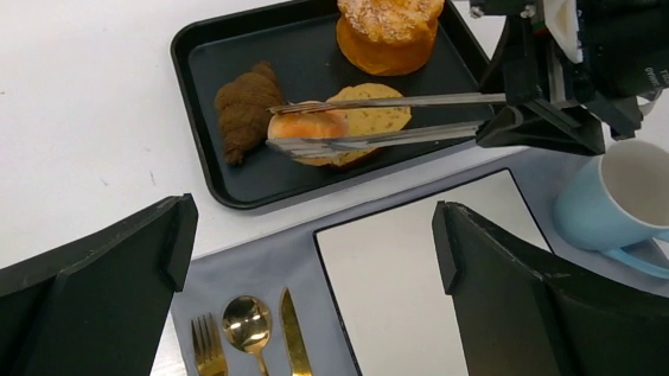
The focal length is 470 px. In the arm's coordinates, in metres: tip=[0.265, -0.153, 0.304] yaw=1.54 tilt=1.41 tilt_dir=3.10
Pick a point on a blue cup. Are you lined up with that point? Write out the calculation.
Blue cup: at (632, 195)
Spot straight below the gripper: (294, 344)
Gap right in the picture ≈ 0.304 m
Gap up in the picture ≈ 0.127 m
Picture right, in the arm's axes = (cos(yaw), sin(yaw)) = (cos(1.54), sin(1.54)) = (0.031, 1.000)
Picture up, in the arm's axes = (-sin(yaw), cos(yaw)) = (-1.000, 0.031)
Move = gap right × picture right + gap up × picture up = 0.304 × (0.031, 1.000) + 0.127 × (-1.000, 0.031) = (-0.118, 0.308) m
Goal = tip + move = (0.265, -0.153) + (-0.118, 0.308) = (0.147, 0.155) m
Length of the move = √((-0.118)² + 0.308²) = 0.330 m
Lined up (within 0.02 m)? 0.330 ≥ 0.02, so no
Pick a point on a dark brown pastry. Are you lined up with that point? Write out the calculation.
Dark brown pastry: at (244, 100)
Spot straight below the gripper: (294, 344)
Gap right in the picture ≈ -0.061 m
Gap up in the picture ≈ 0.219 m
Picture right, in the arm's axes = (cos(yaw), sin(yaw)) = (cos(1.54), sin(1.54)) = (0.031, 1.000)
Picture up, in the arm's axes = (-sin(yaw), cos(yaw)) = (-1.000, 0.031)
Move = gap right × picture right + gap up × picture up = -0.061 × (0.031, 1.000) + 0.219 × (-1.000, 0.031) = (-0.221, -0.054) m
Goal = tip + move = (0.265, -0.153) + (-0.221, -0.054) = (0.044, -0.207) m
Length of the move = √((-0.221)² + (-0.054)²) = 0.228 m
Lined up (within 0.02 m)? 0.228 ≥ 0.02, so no
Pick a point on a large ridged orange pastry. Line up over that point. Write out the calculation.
Large ridged orange pastry: at (390, 2)
Spot straight below the gripper: (294, 344)
Gap right in the picture ≈ 0.087 m
Gap up in the picture ≈ 0.348 m
Picture right, in the arm's axes = (cos(yaw), sin(yaw)) = (cos(1.54), sin(1.54)) = (0.031, 1.000)
Picture up, in the arm's axes = (-sin(yaw), cos(yaw)) = (-1.000, 0.031)
Move = gap right × picture right + gap up × picture up = 0.087 × (0.031, 1.000) + 0.348 × (-1.000, 0.031) = (-0.345, 0.098) m
Goal = tip + move = (0.265, -0.153) + (-0.345, 0.098) = (-0.080, -0.055) m
Length of the move = √((-0.345)² + 0.098²) = 0.359 m
Lined up to begin with (within 0.02 m)? 0.359 ≥ 0.02, so no
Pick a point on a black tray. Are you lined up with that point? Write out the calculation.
Black tray: at (292, 34)
Spot straight below the gripper: (294, 344)
Gap right in the picture ≈ -0.021 m
Gap up in the picture ≈ 0.347 m
Picture right, in the arm's axes = (cos(yaw), sin(yaw)) = (cos(1.54), sin(1.54)) = (0.031, 1.000)
Picture up, in the arm's axes = (-sin(yaw), cos(yaw)) = (-1.000, 0.031)
Move = gap right × picture right + gap up × picture up = -0.021 × (0.031, 1.000) + 0.347 × (-1.000, 0.031) = (-0.348, -0.010) m
Goal = tip + move = (0.265, -0.153) + (-0.348, -0.010) = (-0.083, -0.163) m
Length of the move = √((-0.348)² + (-0.010)²) = 0.348 m
Lined up (within 0.02 m)? 0.348 ≥ 0.02, so no
